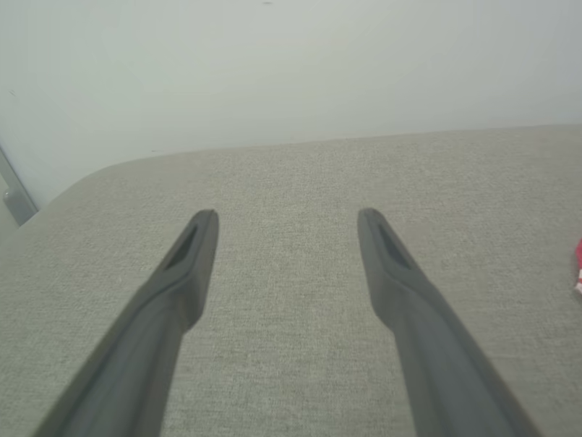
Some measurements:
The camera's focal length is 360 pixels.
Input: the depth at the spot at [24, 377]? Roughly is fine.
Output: 9 in
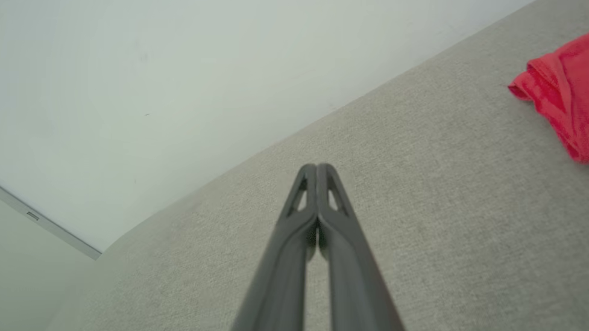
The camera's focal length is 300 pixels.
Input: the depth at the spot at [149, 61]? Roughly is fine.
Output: 25 in
